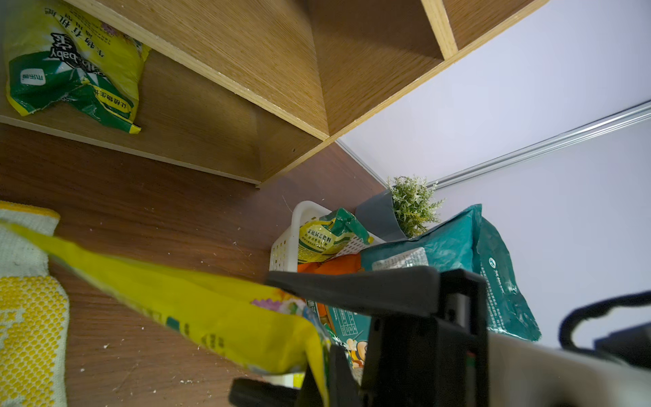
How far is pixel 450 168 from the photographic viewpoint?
842 mm

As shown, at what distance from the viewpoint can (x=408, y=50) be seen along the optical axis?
0.231 meters

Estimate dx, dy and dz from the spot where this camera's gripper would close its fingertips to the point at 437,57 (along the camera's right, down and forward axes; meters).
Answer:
(0.104, -0.187, 0.116)

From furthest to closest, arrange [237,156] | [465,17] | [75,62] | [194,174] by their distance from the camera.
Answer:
[237,156], [194,174], [75,62], [465,17]

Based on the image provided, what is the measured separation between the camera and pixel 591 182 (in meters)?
0.646

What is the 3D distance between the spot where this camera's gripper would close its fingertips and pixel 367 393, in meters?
0.047

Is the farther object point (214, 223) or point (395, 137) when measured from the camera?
point (395, 137)

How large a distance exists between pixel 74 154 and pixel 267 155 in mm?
226

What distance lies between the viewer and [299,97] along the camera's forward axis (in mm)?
267

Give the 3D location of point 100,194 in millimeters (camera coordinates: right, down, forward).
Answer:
(-243, -21, 246)

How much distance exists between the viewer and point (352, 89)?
27.5 cm

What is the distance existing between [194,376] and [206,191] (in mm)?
222

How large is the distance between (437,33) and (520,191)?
78.7cm

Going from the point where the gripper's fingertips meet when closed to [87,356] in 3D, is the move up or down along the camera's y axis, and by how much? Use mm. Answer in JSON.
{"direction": "down", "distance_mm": 73}

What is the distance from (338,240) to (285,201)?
14.8 centimetres

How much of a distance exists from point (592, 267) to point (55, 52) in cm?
107.1

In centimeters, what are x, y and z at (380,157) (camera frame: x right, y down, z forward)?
(19.2, -18.7, 79.5)

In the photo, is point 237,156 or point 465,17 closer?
point 465,17

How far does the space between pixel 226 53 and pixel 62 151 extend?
0.646ft

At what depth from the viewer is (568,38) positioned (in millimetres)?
475

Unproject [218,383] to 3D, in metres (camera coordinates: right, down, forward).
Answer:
(-0.135, 0.198, 0.287)

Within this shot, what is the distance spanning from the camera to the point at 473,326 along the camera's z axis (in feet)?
0.319

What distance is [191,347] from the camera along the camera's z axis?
0.901 feet

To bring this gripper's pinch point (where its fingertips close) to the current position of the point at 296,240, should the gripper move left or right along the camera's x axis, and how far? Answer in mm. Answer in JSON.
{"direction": "left", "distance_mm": 38}

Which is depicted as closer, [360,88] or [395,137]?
[360,88]

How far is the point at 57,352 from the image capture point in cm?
19.7

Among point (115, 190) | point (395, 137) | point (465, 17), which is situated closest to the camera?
point (465, 17)
